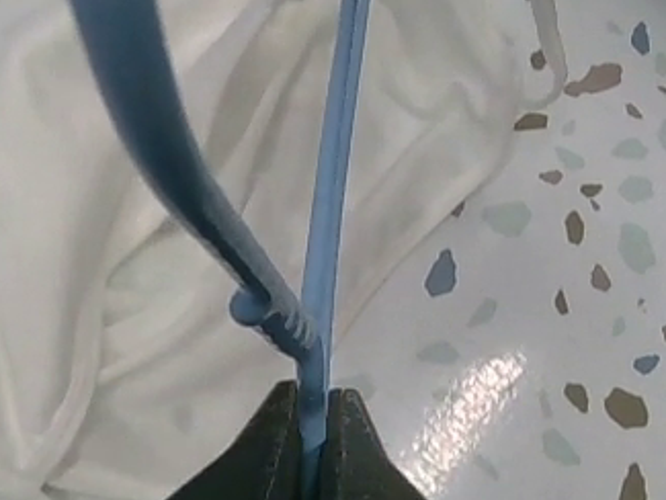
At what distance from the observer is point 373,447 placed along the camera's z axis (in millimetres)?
111

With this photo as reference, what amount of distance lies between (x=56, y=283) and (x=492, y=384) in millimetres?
158

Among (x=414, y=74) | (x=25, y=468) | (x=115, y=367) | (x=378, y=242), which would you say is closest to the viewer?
(x=25, y=468)

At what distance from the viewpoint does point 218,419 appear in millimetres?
275

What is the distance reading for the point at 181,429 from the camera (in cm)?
27.1

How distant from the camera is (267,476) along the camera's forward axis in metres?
0.098

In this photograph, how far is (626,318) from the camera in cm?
31.4

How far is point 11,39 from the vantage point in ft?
0.831

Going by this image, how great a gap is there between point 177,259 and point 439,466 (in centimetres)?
12.0

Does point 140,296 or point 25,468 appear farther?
point 140,296

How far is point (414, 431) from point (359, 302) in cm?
5.1

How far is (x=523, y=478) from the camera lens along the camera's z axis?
0.289 metres

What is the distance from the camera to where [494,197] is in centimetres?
31.8

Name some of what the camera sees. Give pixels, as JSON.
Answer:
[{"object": "light-blue hanger", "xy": [115, 3]}]

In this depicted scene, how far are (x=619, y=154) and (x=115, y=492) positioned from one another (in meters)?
0.238

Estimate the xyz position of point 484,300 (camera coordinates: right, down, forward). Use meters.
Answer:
(0.058, 0.019, 0.306)

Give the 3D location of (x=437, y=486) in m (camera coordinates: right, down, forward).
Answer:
(0.038, 0.085, 0.282)

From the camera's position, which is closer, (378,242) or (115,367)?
(115,367)
